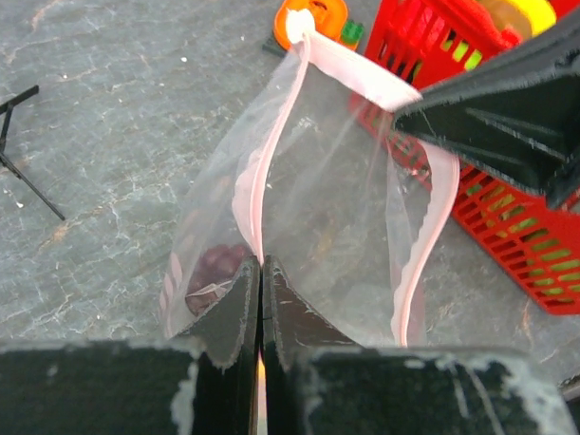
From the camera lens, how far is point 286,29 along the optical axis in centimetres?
58.8

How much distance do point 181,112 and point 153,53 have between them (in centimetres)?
10.7

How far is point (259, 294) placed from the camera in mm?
113

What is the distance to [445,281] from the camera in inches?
20.35

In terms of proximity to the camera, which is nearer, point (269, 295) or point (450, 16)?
point (269, 295)

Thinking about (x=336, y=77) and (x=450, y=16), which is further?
(x=450, y=16)

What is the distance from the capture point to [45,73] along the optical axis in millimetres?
508

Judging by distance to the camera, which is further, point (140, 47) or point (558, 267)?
point (140, 47)

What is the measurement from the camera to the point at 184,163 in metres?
0.501

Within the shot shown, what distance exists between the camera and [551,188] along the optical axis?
7.85 inches

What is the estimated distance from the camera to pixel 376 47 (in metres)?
0.465

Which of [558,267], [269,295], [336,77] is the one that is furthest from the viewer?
[558,267]

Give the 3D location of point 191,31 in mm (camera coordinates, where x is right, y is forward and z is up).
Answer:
(-145, 587, 271)

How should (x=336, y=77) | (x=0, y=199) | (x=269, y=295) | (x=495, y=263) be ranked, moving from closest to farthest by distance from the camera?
(x=269, y=295), (x=336, y=77), (x=0, y=199), (x=495, y=263)

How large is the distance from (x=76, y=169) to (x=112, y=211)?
70 mm

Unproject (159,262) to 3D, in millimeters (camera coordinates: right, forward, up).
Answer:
(-145, 446, -50)

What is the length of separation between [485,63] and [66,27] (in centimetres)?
56.2

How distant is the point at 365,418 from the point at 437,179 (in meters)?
0.145

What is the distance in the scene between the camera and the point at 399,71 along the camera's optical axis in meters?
0.464

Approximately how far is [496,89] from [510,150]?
0.034 meters

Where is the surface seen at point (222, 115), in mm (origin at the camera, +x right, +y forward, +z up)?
(-90, 541, 136)

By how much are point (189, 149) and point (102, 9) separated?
0.263 metres

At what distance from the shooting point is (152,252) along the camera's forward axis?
44.9 cm
